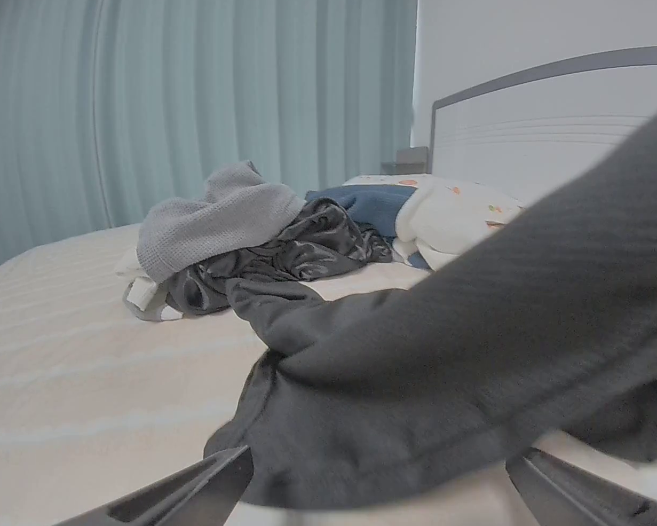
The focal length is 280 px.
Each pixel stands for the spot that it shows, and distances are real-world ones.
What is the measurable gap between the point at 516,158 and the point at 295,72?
117.1 centimetres

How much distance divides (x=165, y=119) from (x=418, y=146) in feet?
4.30

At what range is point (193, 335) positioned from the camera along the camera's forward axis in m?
0.24

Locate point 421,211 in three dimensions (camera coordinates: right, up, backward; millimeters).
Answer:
(112, 66, -329)

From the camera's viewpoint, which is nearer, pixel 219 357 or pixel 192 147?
pixel 219 357

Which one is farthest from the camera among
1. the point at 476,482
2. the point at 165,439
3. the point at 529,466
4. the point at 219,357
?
the point at 219,357

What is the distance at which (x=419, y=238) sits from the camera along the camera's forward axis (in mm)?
351

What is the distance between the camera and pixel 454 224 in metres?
0.32

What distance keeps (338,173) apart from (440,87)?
684mm

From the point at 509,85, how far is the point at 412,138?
0.85m

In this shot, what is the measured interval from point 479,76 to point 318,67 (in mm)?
847

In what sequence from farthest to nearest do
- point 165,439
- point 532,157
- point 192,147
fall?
1. point 192,147
2. point 532,157
3. point 165,439

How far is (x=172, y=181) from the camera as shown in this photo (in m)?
1.42

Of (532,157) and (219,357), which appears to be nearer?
(219,357)

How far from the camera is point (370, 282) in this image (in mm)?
340

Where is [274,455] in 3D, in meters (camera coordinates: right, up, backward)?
(-0.030, -0.092, -0.116)

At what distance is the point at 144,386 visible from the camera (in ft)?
0.59

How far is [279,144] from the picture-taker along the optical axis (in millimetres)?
1433

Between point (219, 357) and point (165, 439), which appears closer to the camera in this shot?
point (165, 439)

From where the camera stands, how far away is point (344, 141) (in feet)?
4.92

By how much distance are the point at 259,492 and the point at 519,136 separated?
2.969 ft

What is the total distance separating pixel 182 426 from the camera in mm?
144

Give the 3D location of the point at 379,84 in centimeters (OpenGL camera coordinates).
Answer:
(24.3, 98.9, -140.5)
